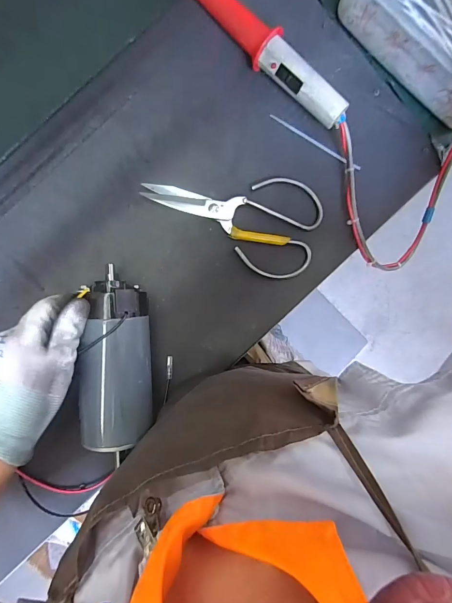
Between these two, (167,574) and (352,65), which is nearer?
(167,574)

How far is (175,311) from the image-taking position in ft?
1.322

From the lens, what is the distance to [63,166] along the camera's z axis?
38.6 cm

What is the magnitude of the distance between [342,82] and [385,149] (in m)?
0.094

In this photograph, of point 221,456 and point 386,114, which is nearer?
point 221,456

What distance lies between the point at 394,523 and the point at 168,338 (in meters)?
0.290

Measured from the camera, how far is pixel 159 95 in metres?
0.395

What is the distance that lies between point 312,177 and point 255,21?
17.0cm

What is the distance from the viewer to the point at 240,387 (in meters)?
0.270

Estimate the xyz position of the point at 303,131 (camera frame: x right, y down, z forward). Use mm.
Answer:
(91, -200, 412)

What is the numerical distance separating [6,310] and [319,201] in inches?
15.23

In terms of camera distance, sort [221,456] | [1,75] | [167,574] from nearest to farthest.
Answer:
[167,574] < [221,456] < [1,75]

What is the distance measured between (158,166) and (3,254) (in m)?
0.203

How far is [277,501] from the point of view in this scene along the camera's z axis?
20.6 cm

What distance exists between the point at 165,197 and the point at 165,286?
10.1 cm

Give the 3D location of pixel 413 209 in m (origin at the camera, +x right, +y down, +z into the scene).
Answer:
(0.654, -0.319, 1.220)

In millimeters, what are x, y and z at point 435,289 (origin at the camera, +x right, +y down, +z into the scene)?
(772, -42, 1273)

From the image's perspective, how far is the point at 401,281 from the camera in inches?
50.12

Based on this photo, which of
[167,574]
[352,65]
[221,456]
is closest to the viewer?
[167,574]

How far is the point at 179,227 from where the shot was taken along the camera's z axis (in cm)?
39.6

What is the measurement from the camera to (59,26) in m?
0.376

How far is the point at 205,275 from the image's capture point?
0.404 m
